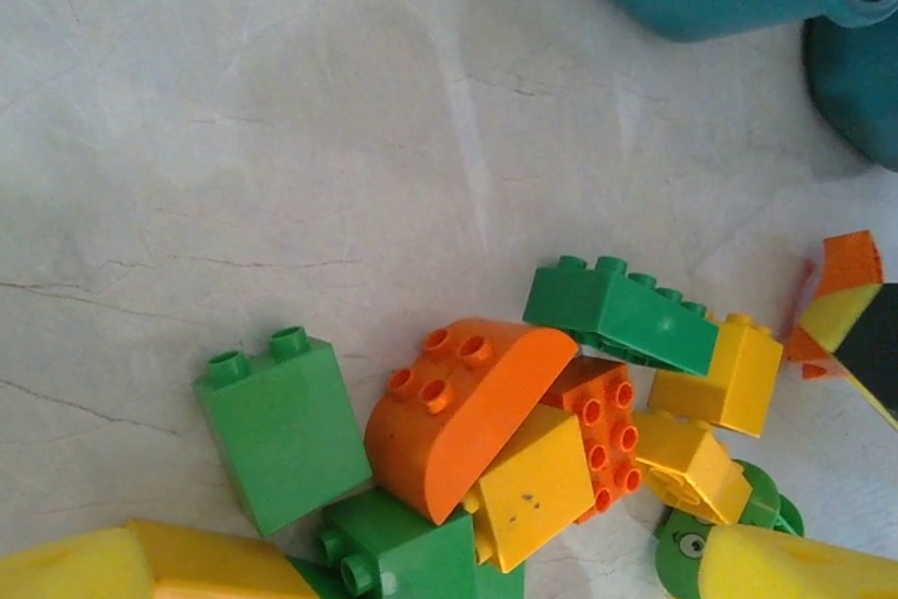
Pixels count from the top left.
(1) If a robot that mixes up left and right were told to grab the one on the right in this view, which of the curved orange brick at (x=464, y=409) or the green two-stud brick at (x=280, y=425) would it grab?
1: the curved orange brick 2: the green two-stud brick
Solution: 2
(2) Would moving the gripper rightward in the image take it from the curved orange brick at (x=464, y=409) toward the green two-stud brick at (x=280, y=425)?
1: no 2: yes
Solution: 1
